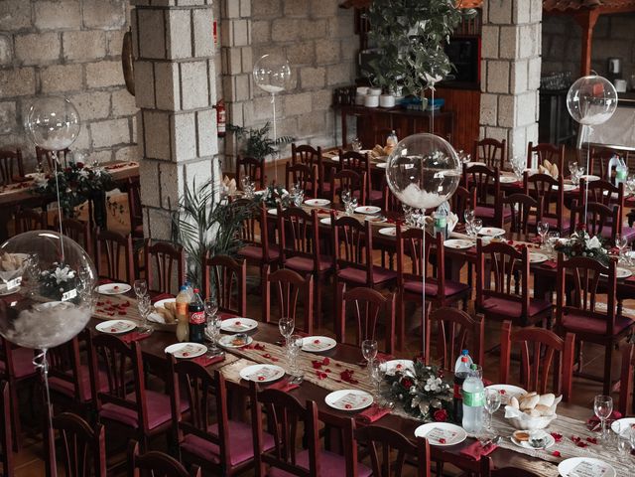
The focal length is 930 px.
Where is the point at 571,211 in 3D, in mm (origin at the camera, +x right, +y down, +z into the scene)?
(2207, -237, 8023)

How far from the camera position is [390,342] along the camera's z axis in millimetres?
5559

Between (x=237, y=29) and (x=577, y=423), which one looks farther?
(x=237, y=29)

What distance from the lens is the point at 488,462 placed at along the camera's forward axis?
3547 mm

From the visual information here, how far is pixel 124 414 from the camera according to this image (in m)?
5.18

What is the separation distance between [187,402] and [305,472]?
1.30 meters

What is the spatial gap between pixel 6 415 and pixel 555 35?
14.4 metres

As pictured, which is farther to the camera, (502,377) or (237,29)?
(237,29)

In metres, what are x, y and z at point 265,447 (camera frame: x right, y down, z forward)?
(-0.27, 1.08, 4.78)

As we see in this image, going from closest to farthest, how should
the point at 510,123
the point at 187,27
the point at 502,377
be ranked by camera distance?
1. the point at 502,377
2. the point at 187,27
3. the point at 510,123

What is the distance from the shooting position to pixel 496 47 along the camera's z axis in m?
11.0

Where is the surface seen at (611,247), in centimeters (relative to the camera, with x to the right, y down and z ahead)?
(232, 7, 729)

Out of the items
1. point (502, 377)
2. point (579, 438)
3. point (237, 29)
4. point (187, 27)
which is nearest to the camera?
point (579, 438)

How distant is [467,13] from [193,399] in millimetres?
2652

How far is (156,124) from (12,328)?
14.8 ft

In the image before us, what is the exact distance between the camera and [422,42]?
4973mm

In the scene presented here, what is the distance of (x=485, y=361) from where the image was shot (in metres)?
7.07

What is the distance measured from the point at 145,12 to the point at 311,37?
7.45 m

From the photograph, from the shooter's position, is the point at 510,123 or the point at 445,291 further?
the point at 510,123

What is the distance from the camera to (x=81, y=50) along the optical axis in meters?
11.8

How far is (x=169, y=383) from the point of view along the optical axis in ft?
16.0

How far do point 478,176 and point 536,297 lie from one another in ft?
10.7

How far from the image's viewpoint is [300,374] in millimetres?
5047
